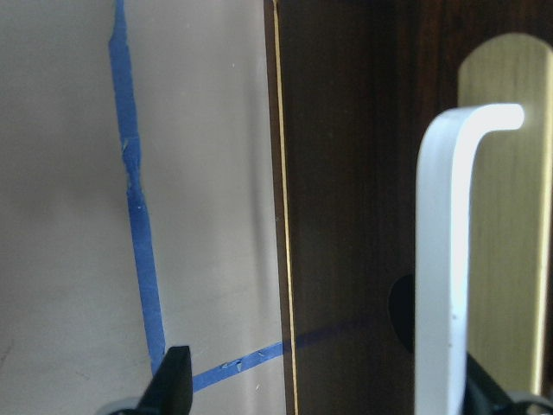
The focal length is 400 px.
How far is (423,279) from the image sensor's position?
13.2cm

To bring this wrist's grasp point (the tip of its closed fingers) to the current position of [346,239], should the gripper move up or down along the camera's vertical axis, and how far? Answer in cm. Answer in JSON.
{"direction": "up", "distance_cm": 4.2}

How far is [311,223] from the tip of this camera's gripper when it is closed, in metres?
0.084

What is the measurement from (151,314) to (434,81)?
0.186 meters

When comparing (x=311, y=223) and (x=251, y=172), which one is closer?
(x=311, y=223)

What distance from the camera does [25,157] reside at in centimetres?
18.7

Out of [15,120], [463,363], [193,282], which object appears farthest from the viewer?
[193,282]

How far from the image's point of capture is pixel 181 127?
0.226 meters

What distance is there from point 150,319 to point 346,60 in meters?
0.172

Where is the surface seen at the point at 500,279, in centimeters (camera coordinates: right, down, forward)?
(7.4, 2.3, 13.3)

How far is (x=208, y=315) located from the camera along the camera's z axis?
0.810 feet

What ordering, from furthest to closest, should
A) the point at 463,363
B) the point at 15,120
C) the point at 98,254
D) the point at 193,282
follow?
1. the point at 193,282
2. the point at 98,254
3. the point at 15,120
4. the point at 463,363

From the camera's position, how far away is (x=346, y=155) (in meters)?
0.193

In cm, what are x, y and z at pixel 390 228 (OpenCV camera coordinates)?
(4.8, 0.8, 17.3)

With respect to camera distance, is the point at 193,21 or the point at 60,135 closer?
the point at 60,135

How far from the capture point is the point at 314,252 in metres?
0.229

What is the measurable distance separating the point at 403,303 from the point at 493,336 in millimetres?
41

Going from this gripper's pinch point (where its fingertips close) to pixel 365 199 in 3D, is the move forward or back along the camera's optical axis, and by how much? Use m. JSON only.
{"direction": "forward", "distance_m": 0.025}

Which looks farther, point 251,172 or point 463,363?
point 251,172

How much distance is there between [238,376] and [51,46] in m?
0.217

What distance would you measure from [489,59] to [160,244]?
0.589 feet

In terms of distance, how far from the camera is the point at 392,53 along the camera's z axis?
16.0 centimetres

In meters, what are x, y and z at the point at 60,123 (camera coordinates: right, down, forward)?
(-0.105, -0.041, 0.193)

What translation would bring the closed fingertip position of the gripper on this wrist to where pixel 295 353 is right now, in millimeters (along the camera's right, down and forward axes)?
(-2, 38, 106)

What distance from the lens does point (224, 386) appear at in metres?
0.258

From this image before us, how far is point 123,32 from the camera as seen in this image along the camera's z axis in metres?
0.205

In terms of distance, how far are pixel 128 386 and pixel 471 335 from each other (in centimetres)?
18.1
